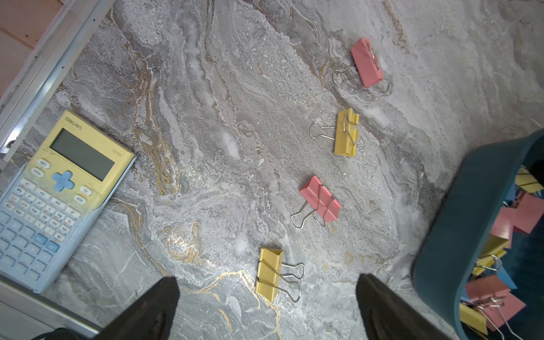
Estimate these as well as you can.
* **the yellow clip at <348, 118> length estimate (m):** 0.05
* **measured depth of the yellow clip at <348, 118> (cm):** 22
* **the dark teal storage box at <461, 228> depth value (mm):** 214
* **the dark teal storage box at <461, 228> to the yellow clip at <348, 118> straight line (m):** 0.17
